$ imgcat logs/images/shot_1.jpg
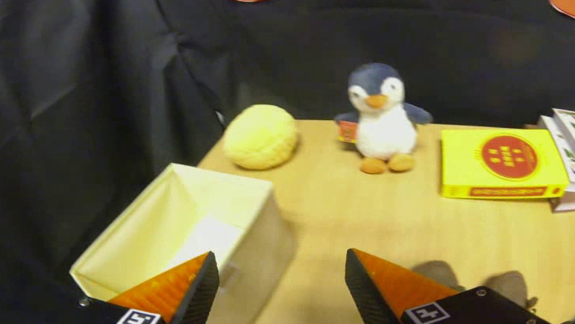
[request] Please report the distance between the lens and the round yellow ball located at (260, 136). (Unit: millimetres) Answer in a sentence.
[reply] The camera is separated from the round yellow ball located at (260, 136) by 503 millimetres.
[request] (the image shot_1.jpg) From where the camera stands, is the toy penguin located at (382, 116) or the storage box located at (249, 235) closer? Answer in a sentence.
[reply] The toy penguin located at (382, 116) and the storage box located at (249, 235) differ in depth, and the closer of them is the storage box.
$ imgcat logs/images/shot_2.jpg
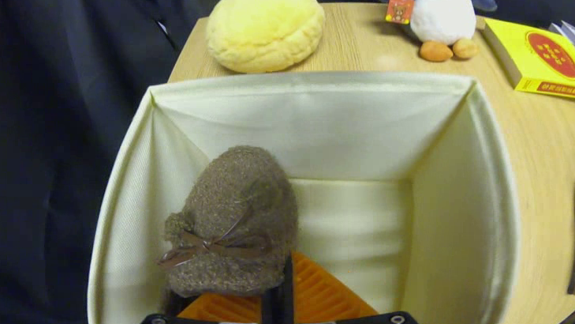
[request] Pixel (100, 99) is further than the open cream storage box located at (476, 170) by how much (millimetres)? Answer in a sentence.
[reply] Taking the open cream storage box located at (476, 170) as the reference, pixel (100, 99) is farther away by 444 millimetres.
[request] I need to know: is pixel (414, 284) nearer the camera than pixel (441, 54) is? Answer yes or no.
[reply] Yes.
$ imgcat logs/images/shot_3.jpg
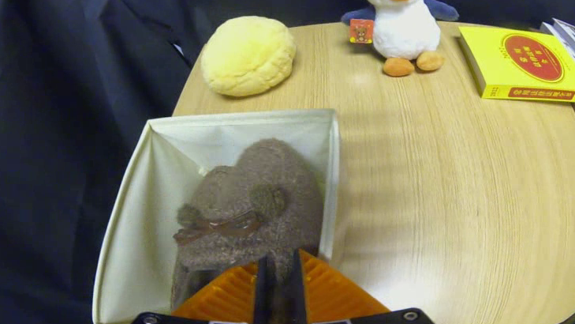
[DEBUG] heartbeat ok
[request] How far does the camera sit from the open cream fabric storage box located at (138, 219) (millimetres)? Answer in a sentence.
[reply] Looking through the camera, the open cream fabric storage box located at (138, 219) is about 227 millimetres away.
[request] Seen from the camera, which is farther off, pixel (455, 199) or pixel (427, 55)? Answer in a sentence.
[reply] Between pixel (455, 199) and pixel (427, 55), the greater distance from the camera belongs to pixel (427, 55).
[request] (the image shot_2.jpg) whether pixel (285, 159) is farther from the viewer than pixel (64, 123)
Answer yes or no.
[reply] No.
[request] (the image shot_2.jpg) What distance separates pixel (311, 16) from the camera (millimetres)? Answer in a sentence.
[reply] The depth of pixel (311, 16) is 266 millimetres.
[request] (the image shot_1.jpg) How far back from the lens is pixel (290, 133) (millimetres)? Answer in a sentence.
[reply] Pixel (290, 133) appears at a camera distance of 528 millimetres.
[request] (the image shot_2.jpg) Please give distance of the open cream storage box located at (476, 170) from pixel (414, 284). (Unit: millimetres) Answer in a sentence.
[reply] The direct distance between the open cream storage box located at (476, 170) and pixel (414, 284) works out to 134 millimetres.
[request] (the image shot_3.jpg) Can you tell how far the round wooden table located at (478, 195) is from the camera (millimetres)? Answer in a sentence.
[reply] The camera is separated from the round wooden table located at (478, 195) by 270 millimetres.
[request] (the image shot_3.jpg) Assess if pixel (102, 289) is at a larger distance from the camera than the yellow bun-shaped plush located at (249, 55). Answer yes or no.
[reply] No.
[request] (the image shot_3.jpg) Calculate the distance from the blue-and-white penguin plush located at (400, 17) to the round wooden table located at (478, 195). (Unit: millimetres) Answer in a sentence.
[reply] The segment joining the blue-and-white penguin plush located at (400, 17) and the round wooden table located at (478, 195) has a length of 305 millimetres.
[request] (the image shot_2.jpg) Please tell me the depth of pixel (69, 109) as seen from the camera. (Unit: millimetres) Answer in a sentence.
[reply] The range from the camera to pixel (69, 109) is 484 millimetres.
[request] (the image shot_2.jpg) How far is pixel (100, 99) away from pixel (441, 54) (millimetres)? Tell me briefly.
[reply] Straight-line distance, pixel (100, 99) to pixel (441, 54): 786 millimetres.
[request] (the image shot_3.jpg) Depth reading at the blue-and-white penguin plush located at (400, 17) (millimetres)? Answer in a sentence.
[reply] The range from the camera to the blue-and-white penguin plush located at (400, 17) is 298 millimetres.
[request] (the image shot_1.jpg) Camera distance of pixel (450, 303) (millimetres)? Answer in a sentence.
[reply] Along the camera's viewing axis, pixel (450, 303) is 67 millimetres out.
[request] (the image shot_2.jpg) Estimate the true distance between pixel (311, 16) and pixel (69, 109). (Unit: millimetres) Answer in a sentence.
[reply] In the real scene, pixel (311, 16) and pixel (69, 109) are separated by 640 millimetres, point to point.
